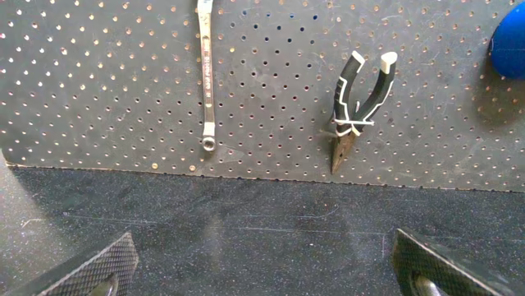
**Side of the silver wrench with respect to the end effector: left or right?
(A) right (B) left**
B

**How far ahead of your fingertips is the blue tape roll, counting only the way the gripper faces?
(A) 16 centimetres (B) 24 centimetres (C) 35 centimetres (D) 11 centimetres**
B

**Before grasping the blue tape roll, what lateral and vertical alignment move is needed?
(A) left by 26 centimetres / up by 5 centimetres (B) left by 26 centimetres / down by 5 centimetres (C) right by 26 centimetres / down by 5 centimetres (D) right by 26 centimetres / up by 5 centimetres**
D

